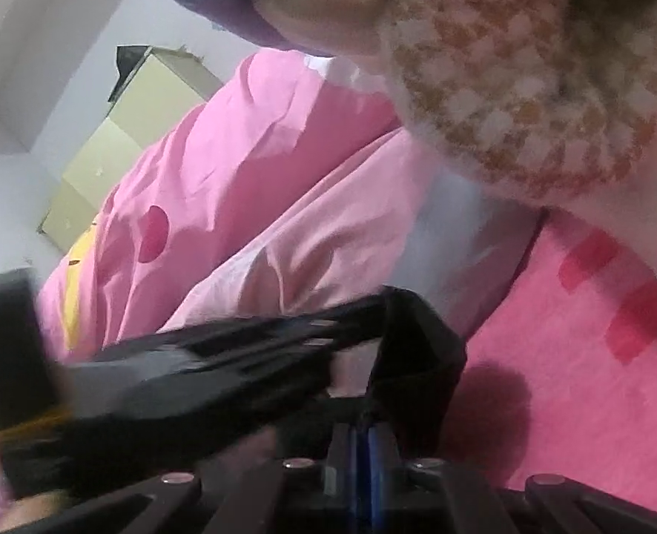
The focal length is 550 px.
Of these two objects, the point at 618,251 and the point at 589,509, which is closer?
the point at 589,509

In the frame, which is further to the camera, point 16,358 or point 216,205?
point 216,205

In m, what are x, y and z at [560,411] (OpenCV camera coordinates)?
(0.081, 0.050, 0.176)

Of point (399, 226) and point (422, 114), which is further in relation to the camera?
point (399, 226)

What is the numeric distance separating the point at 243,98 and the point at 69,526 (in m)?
0.457

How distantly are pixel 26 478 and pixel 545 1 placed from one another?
21.7 centimetres

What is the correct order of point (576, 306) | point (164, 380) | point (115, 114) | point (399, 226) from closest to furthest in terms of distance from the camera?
1. point (164, 380)
2. point (576, 306)
3. point (399, 226)
4. point (115, 114)

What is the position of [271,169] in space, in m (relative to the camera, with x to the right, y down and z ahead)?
(-0.046, -0.079, 0.442)

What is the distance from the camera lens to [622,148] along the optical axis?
4.96 inches

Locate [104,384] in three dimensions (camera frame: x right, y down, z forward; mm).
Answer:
(-82, 41, 186)

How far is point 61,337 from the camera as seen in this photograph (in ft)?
1.669

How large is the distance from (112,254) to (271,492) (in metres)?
0.465

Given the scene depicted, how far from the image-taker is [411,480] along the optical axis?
0.312ft

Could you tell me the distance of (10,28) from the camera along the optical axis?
7.181 feet

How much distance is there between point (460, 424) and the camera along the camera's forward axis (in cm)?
24.1

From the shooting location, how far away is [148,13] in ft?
7.961

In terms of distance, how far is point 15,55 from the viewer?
2.449 metres

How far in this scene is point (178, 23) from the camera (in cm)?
243.3

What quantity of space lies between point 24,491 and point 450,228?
0.278m

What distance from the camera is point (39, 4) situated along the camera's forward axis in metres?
2.274

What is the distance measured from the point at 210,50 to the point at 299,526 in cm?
266.5

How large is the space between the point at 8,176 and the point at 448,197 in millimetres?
2859

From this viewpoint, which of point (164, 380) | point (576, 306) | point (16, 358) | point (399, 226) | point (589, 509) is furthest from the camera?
point (399, 226)
